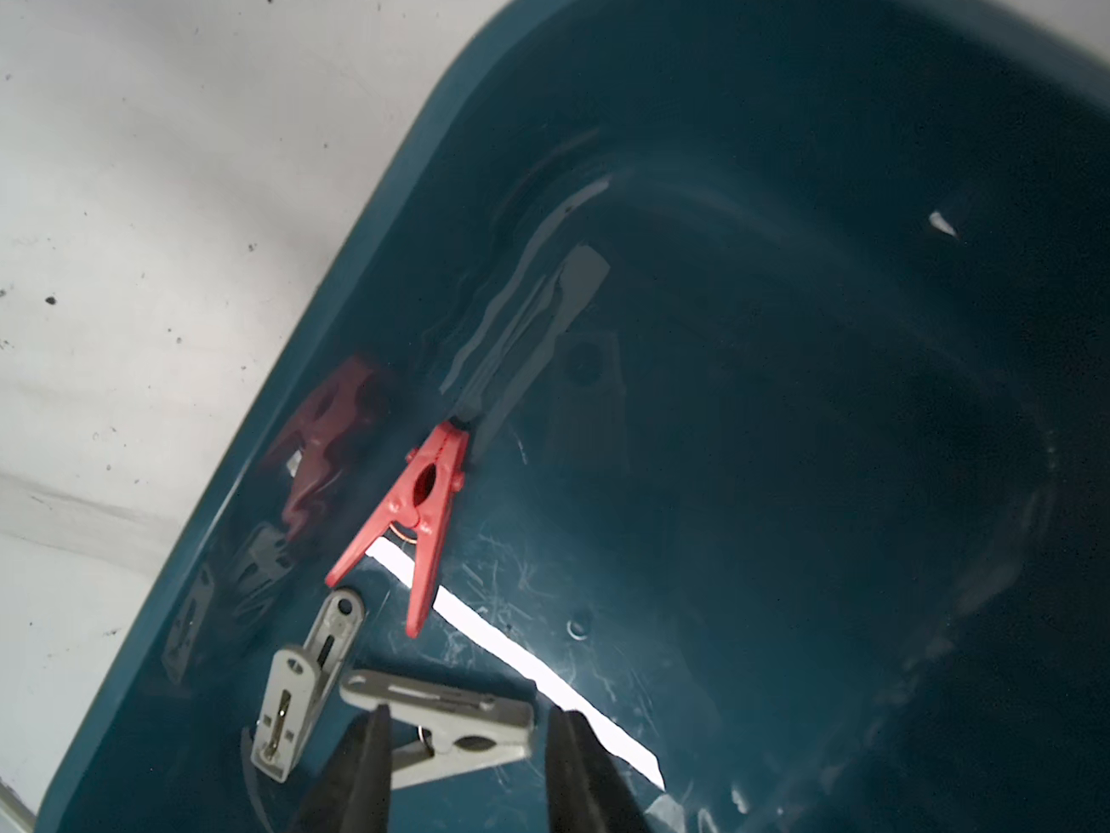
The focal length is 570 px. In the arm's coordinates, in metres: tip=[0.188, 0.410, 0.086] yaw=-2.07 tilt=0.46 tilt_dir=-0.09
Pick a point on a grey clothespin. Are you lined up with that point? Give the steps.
Grey clothespin: at (450, 702)
Going straight down, the gripper lands at: (524, 602)
Error right in the image ≈ -0.020 m
Error up in the image ≈ -0.027 m
Image right, in the arm's axes = (cos(yaw), sin(yaw)) = (cos(-2.07), sin(-2.07)) = (-0.479, -0.878)
Image up, in the arm's axes = (-sin(yaw), cos(yaw)) = (0.878, -0.479)
Move = error right × image right + error up × image up = -0.020 × (-0.479, -0.878) + (-0.027) × (0.878, -0.479) = (-0.014, 0.030) m
Goal = tip + move = (0.188, 0.410) + (-0.014, 0.030) = (0.174, 0.440) m
Length of the move = √((-0.014)² + 0.030²) = 0.033 m
Lined up (within 0.02 m)? 0.033 ≥ 0.02, so no
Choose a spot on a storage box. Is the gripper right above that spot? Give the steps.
Storage box: at (822, 348)
Going straight down, the gripper lands at: (524, 602)
Error right in the image ≈ 0.072 m
Error up in the image ≈ 0.065 m
Image right, in the arm's axes = (cos(yaw), sin(yaw)) = (cos(-2.07), sin(-2.07)) = (-0.479, -0.878)
Image up, in the arm's axes = (-sin(yaw), cos(yaw)) = (0.878, -0.479)
Move = error right × image right + error up × image up = 0.072 × (-0.479, -0.878) + 0.065 × (0.878, -0.479) = (0.023, -0.094) m
Goal = tip + move = (0.188, 0.410) + (0.023, -0.094) = (0.211, 0.316) m
Length of the move = √(0.023² + (-0.094)²) = 0.097 m
Lined up (within 0.02 m)? 0.097 ≥ 0.02, so no
